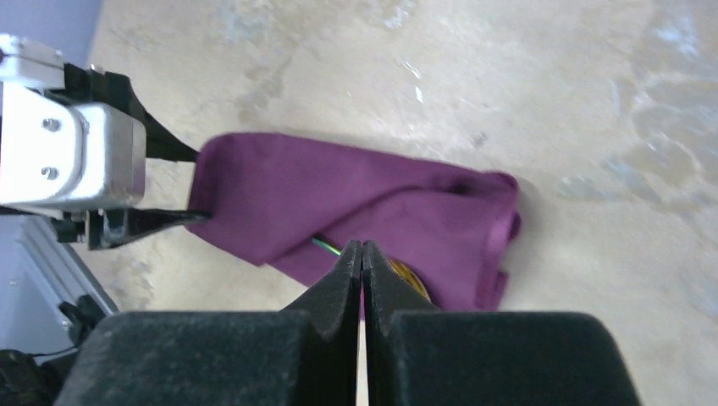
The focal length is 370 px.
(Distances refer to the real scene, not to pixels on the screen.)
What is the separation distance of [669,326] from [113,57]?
0.564 m

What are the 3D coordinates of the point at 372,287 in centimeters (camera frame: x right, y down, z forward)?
(0.2, 2.0, 9.3)

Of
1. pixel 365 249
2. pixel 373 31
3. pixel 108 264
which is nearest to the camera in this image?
pixel 365 249

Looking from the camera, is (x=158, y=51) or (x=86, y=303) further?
(x=86, y=303)

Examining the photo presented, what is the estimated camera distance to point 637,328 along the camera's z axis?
0.196m

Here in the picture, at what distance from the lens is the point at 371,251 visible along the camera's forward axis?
0.125 m

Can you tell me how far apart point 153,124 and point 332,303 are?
238 millimetres

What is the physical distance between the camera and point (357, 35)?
10.64 inches

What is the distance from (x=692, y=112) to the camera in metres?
0.182

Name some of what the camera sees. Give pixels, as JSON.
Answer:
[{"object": "spoon", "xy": [409, 276]}]

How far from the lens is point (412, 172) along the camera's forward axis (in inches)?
8.63

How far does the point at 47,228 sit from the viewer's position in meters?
0.519

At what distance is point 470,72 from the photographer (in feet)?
0.763

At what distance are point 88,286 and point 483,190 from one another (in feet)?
1.676

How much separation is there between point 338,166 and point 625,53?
176 millimetres

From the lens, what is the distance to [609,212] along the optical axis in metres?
0.200

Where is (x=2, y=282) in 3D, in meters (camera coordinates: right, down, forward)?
(-0.584, 0.119, 0.584)

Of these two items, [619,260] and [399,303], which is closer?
[399,303]
